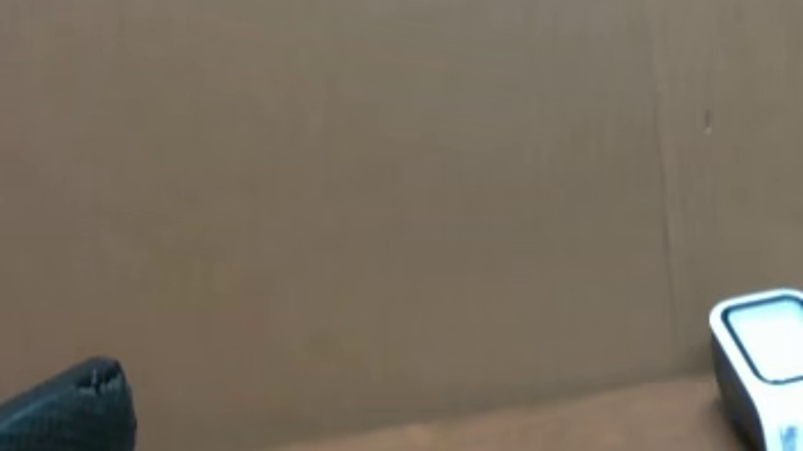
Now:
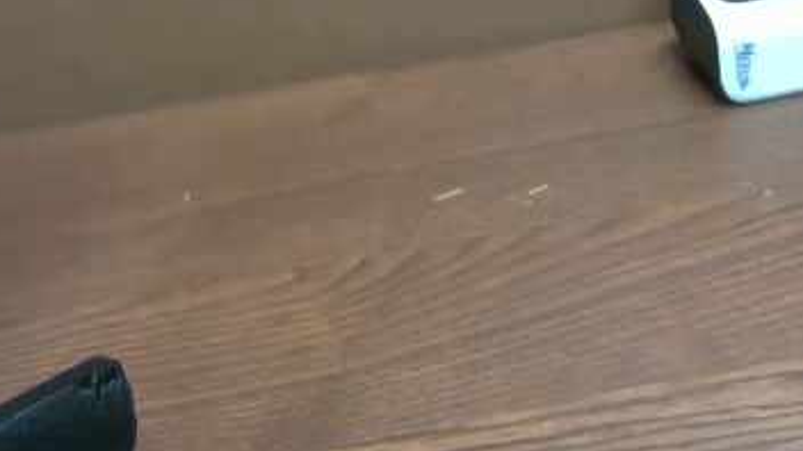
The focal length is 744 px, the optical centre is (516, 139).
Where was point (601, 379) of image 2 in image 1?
out of view
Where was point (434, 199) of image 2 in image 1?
out of view
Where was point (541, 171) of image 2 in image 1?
out of view
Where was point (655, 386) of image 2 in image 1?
out of view
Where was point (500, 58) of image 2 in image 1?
[556, 411]
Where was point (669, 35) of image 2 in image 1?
[715, 392]
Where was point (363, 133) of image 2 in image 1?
out of view
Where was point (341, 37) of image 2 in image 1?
[406, 386]
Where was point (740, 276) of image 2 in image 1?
out of view
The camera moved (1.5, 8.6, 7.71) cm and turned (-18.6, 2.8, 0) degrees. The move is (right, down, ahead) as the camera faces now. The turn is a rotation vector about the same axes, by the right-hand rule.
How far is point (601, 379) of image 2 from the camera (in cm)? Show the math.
Match in image 1: out of view, so can't triangulate
Depth: about 31.1 cm
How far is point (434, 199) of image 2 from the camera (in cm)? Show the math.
Match in image 1: out of view, so can't triangulate
Depth: about 44.3 cm
